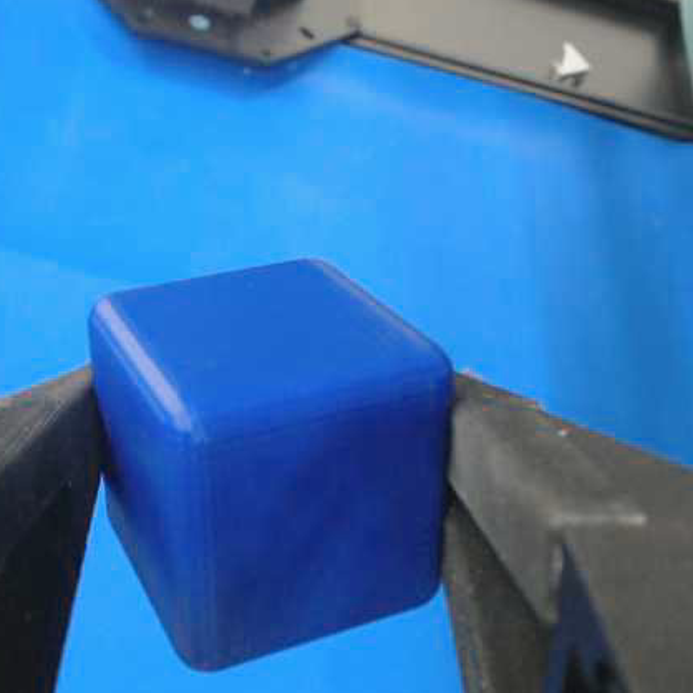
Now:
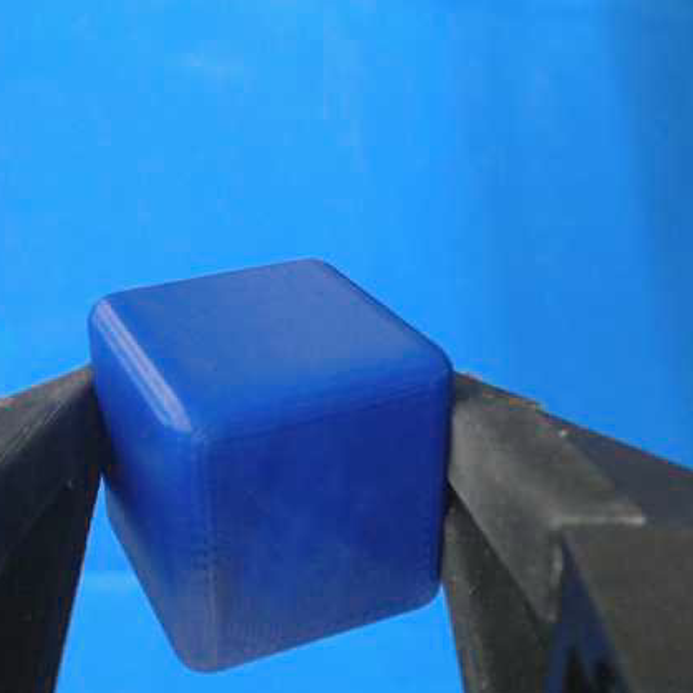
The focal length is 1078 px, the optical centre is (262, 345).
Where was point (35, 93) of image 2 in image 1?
hidden
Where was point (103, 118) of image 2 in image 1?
hidden
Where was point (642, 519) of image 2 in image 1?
on the gripper
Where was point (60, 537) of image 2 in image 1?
on the gripper
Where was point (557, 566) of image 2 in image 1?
on the gripper
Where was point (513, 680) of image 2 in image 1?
on the gripper
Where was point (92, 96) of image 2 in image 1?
hidden
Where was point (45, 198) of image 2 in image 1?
hidden
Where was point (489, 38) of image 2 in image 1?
hidden
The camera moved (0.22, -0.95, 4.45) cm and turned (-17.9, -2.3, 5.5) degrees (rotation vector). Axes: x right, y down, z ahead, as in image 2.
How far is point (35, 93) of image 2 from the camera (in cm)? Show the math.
Same point in image 1: hidden, so can't triangulate
Depth by eye: about 43.9 cm
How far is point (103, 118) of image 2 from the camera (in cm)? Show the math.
Same point in image 1: hidden, so can't triangulate
Depth by eye: about 44.3 cm
